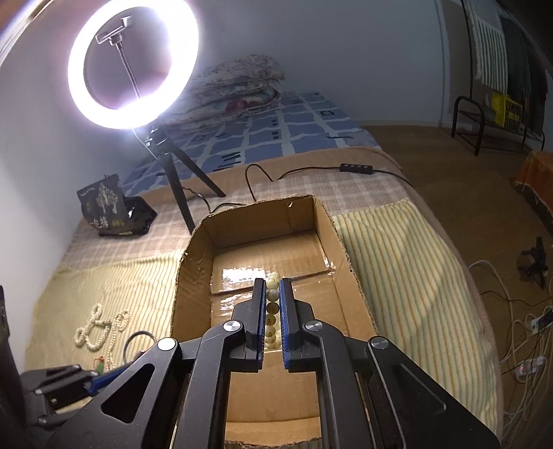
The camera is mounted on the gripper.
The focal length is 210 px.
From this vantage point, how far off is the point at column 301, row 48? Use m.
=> 1.041 m
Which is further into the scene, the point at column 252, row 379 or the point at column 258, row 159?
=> The point at column 258, row 159
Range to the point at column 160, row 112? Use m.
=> 0.274 m
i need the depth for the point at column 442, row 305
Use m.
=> 0.177 m
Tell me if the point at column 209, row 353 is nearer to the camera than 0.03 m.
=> No
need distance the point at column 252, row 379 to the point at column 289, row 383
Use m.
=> 0.039 m
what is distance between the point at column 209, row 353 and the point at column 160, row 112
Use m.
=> 0.353 m
